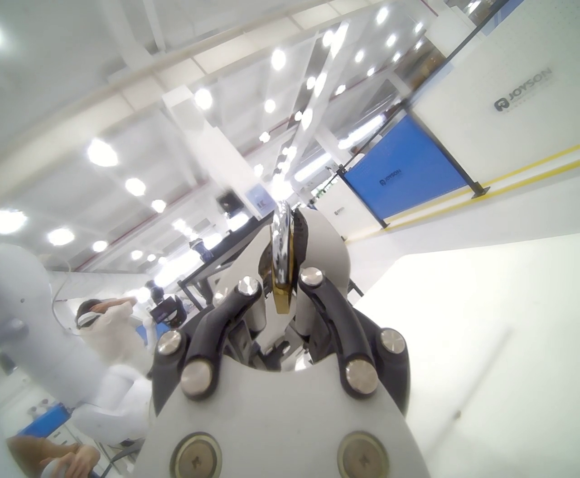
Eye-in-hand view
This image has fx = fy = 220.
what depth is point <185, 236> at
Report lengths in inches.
Approximately 258.7 inches.
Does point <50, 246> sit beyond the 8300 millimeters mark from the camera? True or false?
False
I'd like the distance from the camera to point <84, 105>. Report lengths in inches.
Looks like 92.9 inches.
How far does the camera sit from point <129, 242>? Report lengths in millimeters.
Somewhere near 5416 millimeters.
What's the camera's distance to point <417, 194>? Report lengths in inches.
It's about 102.9 inches away.
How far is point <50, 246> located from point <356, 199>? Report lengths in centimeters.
Estimated: 562.1 centimeters.
